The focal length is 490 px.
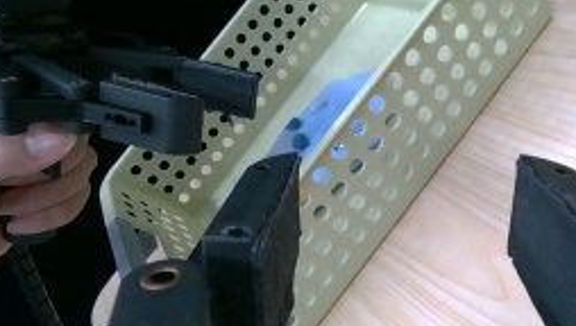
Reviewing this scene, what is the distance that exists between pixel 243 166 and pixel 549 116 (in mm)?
260

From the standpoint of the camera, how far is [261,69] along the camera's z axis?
0.419 meters

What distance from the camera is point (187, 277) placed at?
0.072m

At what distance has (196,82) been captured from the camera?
26.5 cm

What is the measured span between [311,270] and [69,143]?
0.134 meters

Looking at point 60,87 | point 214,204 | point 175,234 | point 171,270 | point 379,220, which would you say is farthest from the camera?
point 214,204

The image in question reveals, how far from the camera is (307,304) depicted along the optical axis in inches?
10.83

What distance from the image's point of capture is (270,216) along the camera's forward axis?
0.079 metres

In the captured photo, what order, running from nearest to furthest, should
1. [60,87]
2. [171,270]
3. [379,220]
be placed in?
1. [171,270]
2. [60,87]
3. [379,220]

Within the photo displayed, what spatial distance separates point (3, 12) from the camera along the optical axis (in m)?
0.246

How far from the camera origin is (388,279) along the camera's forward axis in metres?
0.270

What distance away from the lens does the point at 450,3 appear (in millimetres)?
239

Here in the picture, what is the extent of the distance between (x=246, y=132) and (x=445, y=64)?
0.221 metres

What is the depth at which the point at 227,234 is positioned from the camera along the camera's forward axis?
0.243 ft

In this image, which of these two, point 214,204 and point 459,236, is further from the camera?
point 214,204

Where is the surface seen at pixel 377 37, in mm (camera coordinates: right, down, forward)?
(74, -103, 397)

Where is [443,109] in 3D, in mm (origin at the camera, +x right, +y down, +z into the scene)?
(86, -30, 264)

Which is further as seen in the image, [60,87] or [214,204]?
[214,204]

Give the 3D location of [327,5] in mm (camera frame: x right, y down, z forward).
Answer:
(35, -136, 423)

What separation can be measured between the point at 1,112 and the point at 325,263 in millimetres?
163

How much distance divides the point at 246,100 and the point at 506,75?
153mm

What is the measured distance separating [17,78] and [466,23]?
0.680ft

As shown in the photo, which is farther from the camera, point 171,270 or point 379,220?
point 379,220
